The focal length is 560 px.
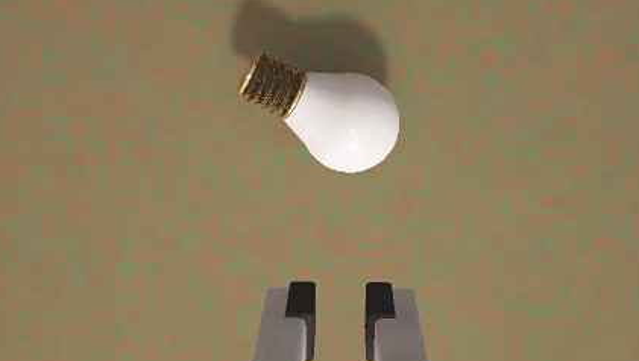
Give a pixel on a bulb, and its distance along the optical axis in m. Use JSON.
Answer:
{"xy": [327, 111], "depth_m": 0.257}

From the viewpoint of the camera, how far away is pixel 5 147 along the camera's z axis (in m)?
0.294

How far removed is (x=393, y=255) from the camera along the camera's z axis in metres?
0.343

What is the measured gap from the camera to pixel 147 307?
342 millimetres

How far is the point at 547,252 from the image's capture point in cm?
35.2

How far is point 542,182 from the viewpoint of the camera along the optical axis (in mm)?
331

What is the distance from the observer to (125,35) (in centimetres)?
27.6

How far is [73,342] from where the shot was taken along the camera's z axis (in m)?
0.347

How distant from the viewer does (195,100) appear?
29.2 centimetres
